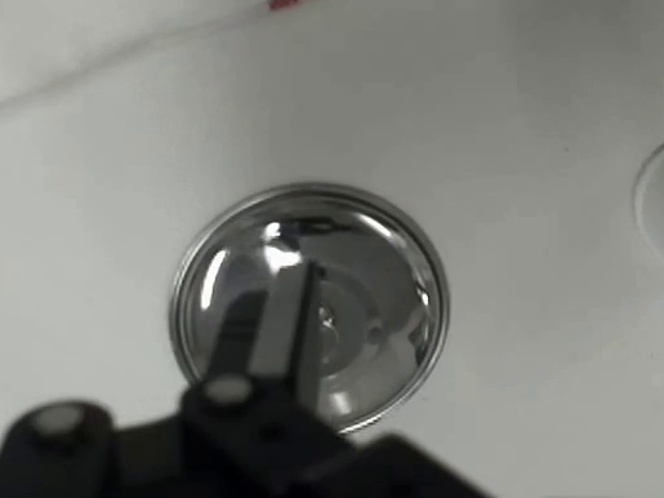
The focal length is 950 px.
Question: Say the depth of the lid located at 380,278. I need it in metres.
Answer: That's 0.319 metres.

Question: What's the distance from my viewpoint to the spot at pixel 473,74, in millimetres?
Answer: 299 millimetres, roughly.

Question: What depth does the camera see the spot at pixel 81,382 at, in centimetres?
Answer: Maybe 32.9 centimetres.

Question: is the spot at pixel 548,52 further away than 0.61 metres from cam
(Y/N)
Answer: N

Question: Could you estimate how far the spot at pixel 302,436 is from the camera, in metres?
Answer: That's 0.110 metres.

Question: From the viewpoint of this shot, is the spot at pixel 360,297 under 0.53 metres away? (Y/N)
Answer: Y

